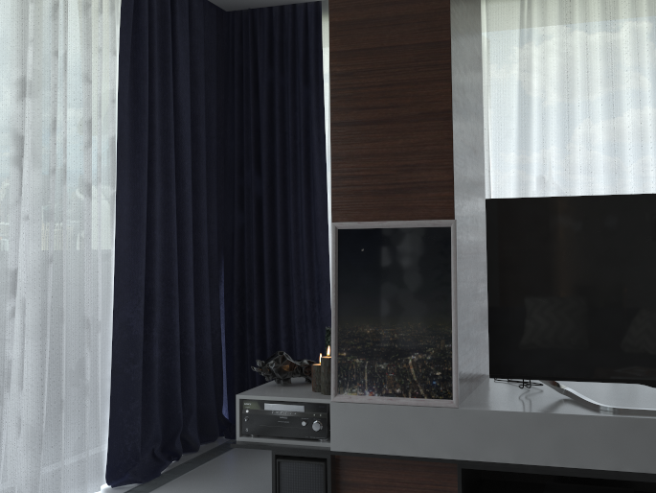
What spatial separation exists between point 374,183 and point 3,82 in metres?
1.53

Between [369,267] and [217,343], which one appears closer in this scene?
[369,267]

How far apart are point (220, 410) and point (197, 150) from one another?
60.5 inches

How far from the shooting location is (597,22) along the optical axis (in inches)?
178

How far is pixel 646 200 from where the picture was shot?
124 inches

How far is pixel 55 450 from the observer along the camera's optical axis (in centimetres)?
360

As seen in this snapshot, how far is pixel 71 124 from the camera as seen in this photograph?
12.3ft

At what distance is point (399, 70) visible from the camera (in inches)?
130

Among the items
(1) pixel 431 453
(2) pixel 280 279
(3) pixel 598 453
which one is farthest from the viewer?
(2) pixel 280 279

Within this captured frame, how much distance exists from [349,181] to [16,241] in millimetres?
1323

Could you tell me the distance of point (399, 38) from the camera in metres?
3.30

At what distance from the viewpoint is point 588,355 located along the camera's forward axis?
3.22 metres

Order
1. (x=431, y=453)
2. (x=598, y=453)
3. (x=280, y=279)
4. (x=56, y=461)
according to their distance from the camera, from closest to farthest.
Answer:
(x=598, y=453), (x=431, y=453), (x=56, y=461), (x=280, y=279)

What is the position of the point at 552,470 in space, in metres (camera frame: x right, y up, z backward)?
(0.80, -0.80, -3.07)

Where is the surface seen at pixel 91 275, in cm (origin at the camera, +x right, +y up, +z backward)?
(-109, -13, -389)

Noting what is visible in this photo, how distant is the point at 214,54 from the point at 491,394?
105 inches

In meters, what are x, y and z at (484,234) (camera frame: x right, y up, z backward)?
(0.72, 0.06, -3.92)

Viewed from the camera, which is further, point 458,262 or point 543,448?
point 458,262

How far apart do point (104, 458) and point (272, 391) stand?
100 cm

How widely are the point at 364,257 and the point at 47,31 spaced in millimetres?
1649

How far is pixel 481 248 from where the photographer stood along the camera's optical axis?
12.6ft

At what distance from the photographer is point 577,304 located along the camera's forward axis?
3230mm

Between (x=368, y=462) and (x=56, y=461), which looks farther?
(x=56, y=461)
